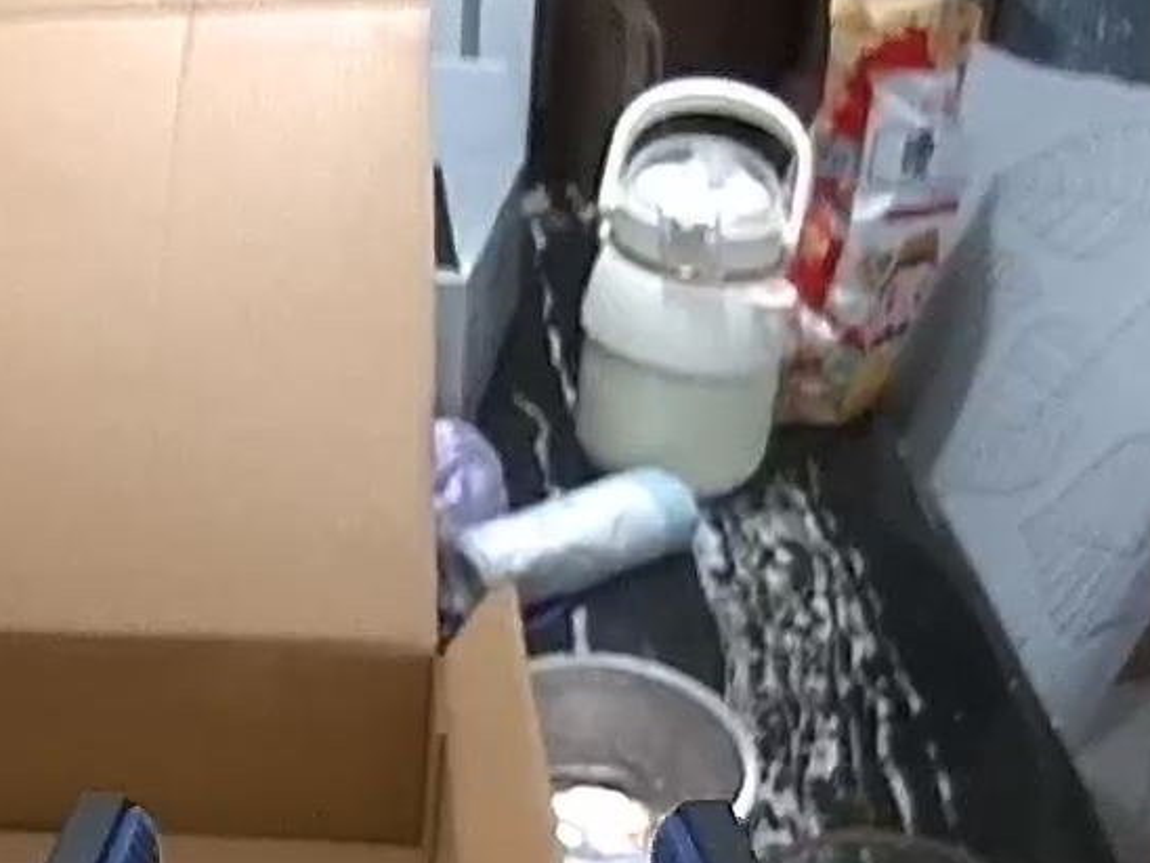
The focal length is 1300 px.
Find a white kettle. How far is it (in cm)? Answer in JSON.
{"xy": [693, 213], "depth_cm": 54.8}
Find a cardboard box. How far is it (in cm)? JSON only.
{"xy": [87, 441], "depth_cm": 39.2}
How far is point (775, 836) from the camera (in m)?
0.43
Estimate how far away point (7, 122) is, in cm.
42.5
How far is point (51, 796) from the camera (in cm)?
40.9
